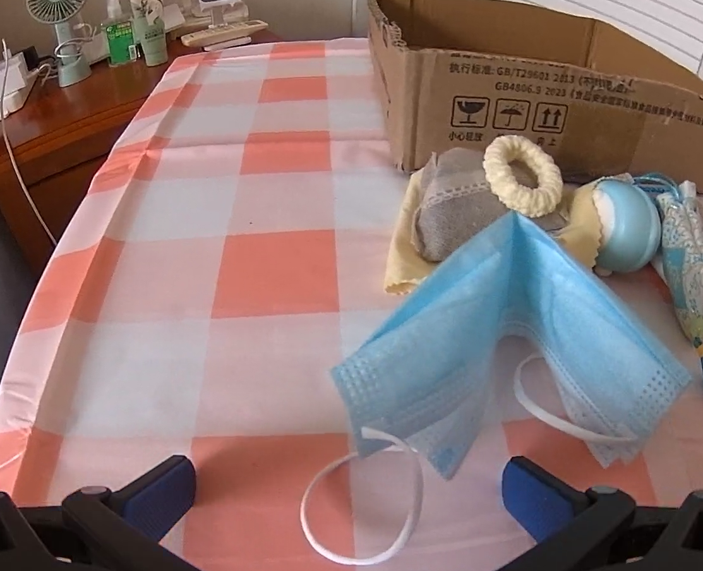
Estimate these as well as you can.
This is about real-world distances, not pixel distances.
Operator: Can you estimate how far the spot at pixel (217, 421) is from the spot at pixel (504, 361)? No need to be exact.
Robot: Around 11 cm.
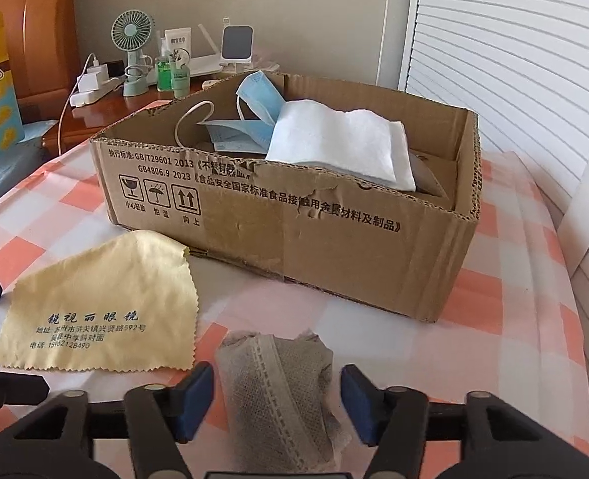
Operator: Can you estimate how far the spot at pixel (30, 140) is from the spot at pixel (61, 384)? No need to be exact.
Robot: Around 75 cm.
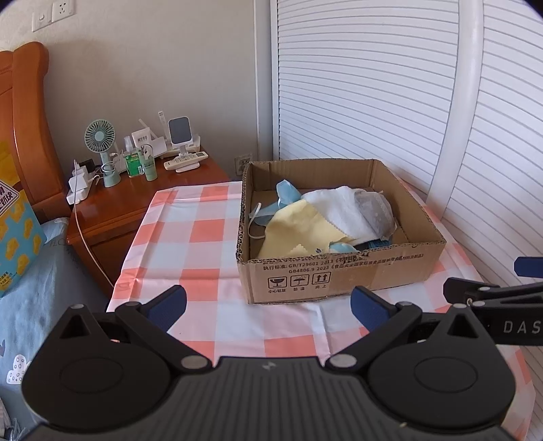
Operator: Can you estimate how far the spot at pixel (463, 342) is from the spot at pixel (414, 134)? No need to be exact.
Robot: Around 56 cm.
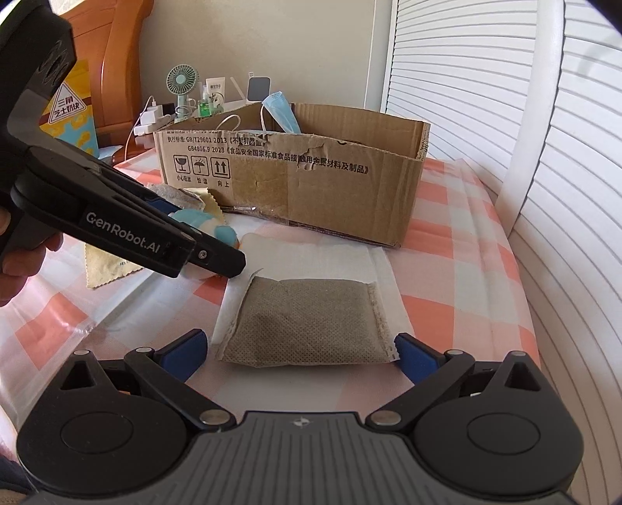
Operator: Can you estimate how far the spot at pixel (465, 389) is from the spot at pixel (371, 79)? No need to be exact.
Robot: Around 109 cm.
